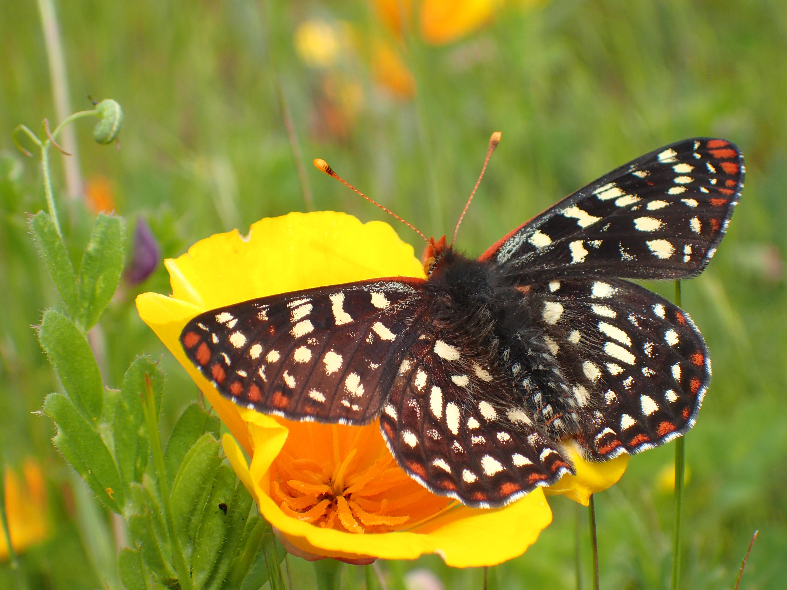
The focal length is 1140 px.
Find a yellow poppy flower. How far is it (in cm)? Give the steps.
Position in the image: (334, 455)
Opposite edges: (208, 239), (456, 565)
Size in the image = √((456 − 208)² + (565 − 239)²) = 410 px
True size ≈ 3.0 cm
Distance from the camera = focal length × true size ÷ size in the image = 1140 × 3.0 ÷ 410 = 8.3 cm
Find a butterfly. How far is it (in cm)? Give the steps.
Position in the image: (503, 336)
Opposite edges: (223, 395), (715, 249)
Size in the image = √((715 − 223)² + (395 − 249)²) = 513 px
True size ≈ 4.0 cm
Distance from the camera = focal length × true size ÷ size in the image = 1140 × 4.0 ÷ 513 = 8.9 cm
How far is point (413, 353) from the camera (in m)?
0.087
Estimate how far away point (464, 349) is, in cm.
9.1
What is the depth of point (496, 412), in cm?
8.7
